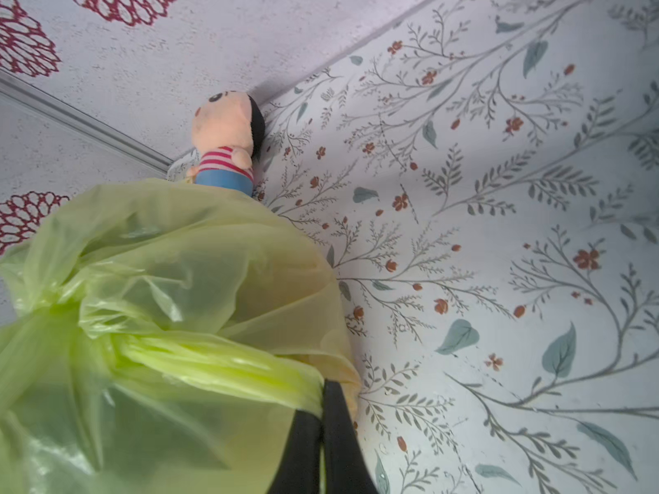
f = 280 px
1. Find the depth of the point at x=133, y=95.
53.6 centimetres.
2. Of the point at x=491, y=78 and the point at x=400, y=129, which is a longer way from the camera?
I'd go with the point at x=400, y=129.
3. What is the depth value of the point at x=439, y=189?
Depth: 25.8 centimetres.
4. Let me know the depth of the point at x=87, y=325.
The camera is 12.9 centimetres from the point at x=87, y=325.
5. Need depth of the point at x=91, y=243 from the camera.
The point at x=91, y=243 sits about 15.2 centimetres away.
6. Give me the depth of the point at x=309, y=168.
It's 37.2 centimetres away.
7. What is the Euclidean distance between the point at x=400, y=129 and the point at x=91, y=243?
Estimated: 28.4 centimetres.
